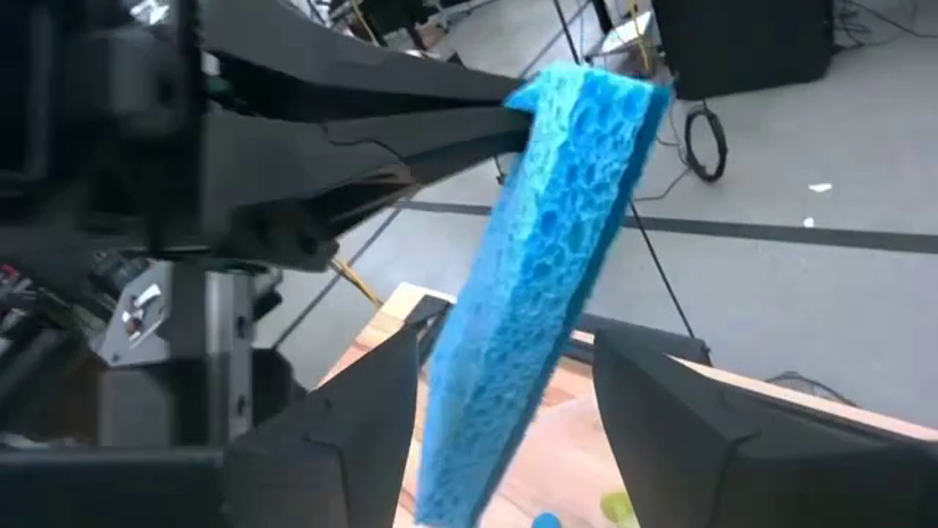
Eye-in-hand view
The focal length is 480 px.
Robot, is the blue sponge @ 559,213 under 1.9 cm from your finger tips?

no

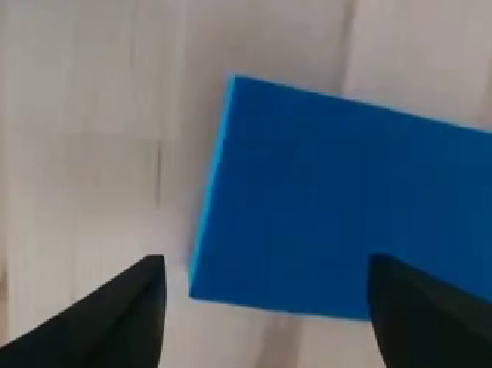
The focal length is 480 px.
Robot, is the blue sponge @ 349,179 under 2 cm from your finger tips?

no

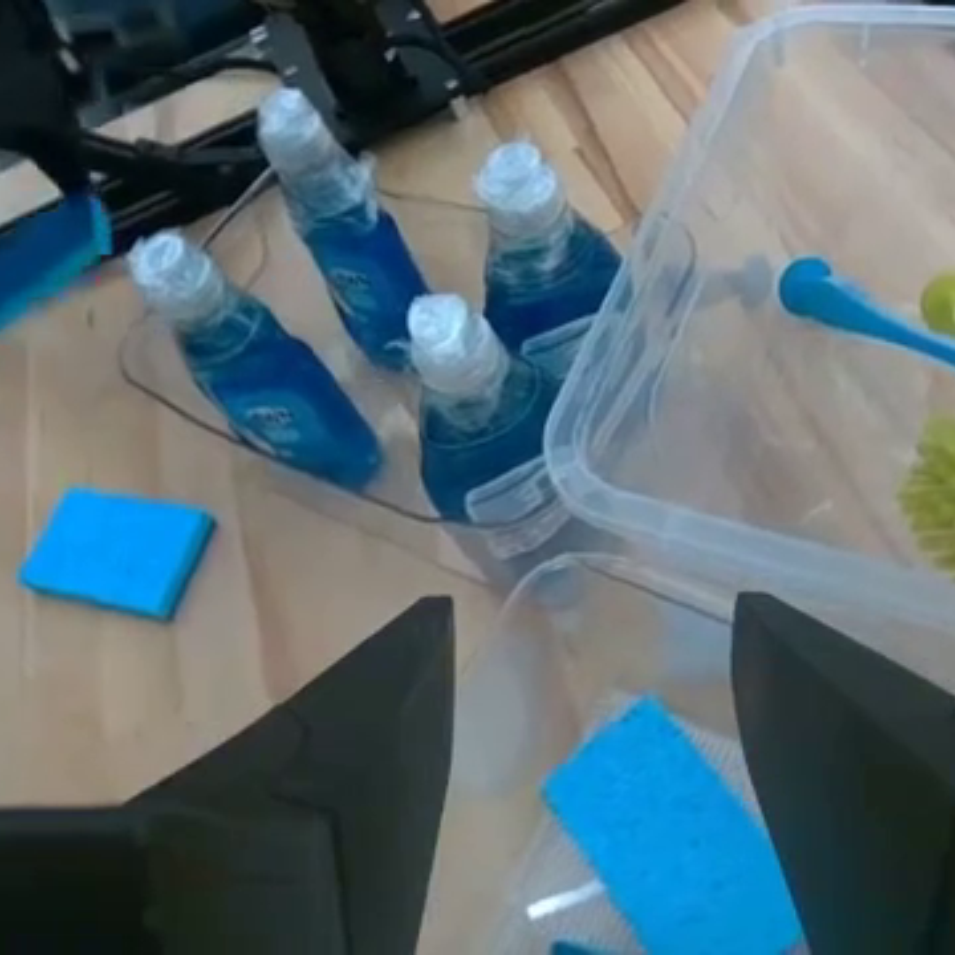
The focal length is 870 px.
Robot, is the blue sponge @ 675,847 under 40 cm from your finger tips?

yes

